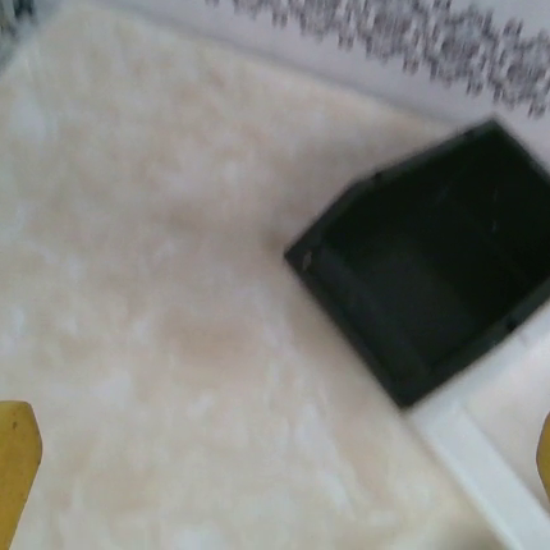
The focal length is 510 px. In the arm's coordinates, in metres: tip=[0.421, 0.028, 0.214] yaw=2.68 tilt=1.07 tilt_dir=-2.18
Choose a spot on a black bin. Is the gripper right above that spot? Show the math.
Black bin: at (454, 257)
Going straight down, the gripper lands at: (186, 527)
Offset right in the picture ~ 0.181 m
Offset up in the picture ~ 0.188 m
Picture right, in the arm's axes = (cos(yaw), sin(yaw)) = (cos(2.68), sin(2.68)) = (-0.895, 0.445)
Picture up, in the arm's axes = (-sin(yaw), cos(yaw)) = (-0.445, -0.895)
Move = offset right * picture right + offset up * picture up = 0.181 * (-0.895, 0.445) + 0.188 * (-0.445, -0.895) = (-0.246, -0.088) m
Target = tip + move = (0.421, 0.028) + (-0.246, -0.088) = (0.175, -0.060) m
Distance to move = sqrt((-0.246)**2 + (-0.088)**2) = 0.261 m
Lined up (within 0.02 m)? 0.261 >= 0.02, so no
